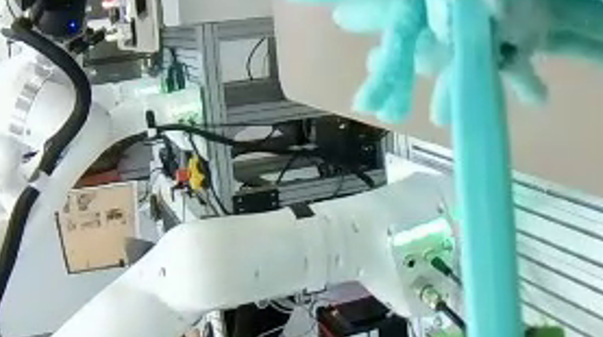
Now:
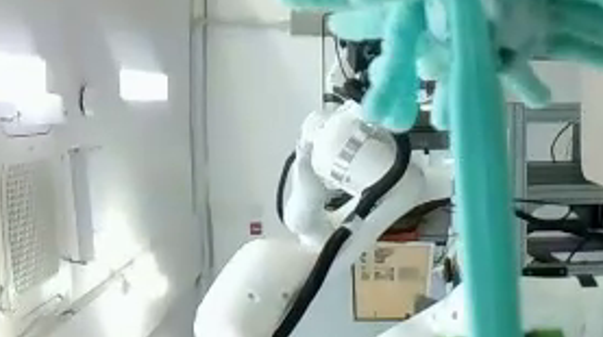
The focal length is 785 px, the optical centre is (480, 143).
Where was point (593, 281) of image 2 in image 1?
[308, 210]
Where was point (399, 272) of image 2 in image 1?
[105, 217]
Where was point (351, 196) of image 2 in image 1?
[35, 150]
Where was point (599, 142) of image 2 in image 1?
[296, 58]
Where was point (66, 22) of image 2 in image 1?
out of view
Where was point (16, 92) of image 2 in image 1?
out of view
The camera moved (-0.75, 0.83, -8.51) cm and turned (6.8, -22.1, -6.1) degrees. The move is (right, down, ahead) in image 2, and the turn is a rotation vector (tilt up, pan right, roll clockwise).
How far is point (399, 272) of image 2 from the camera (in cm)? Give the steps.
Match in image 1: (105, 217)
Lens distortion: too large to triangulate
Depth by eye ≈ 362.5 cm
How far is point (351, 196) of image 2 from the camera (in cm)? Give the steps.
Match in image 1: (35, 150)
Lens distortion: too large to triangulate
Depth by eye ≈ 115.2 cm
